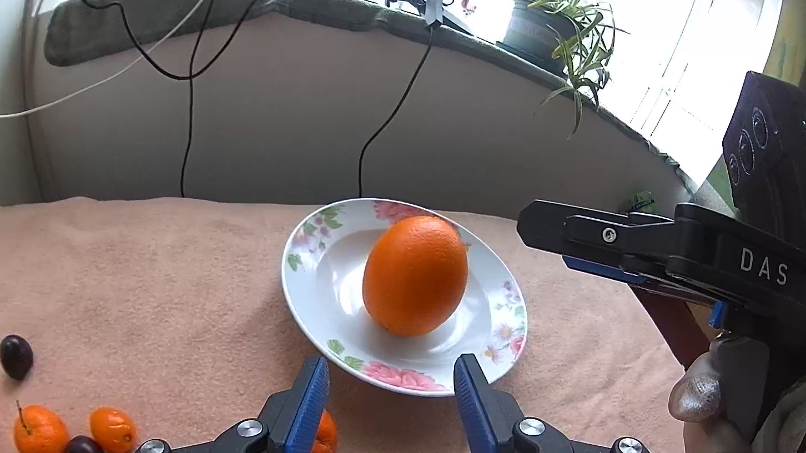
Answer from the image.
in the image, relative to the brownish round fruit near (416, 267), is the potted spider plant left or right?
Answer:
right
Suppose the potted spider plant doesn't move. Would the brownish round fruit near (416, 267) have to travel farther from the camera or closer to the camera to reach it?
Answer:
farther
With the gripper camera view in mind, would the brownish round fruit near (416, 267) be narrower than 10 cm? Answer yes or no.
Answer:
yes
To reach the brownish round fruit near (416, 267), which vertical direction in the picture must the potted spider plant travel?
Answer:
down
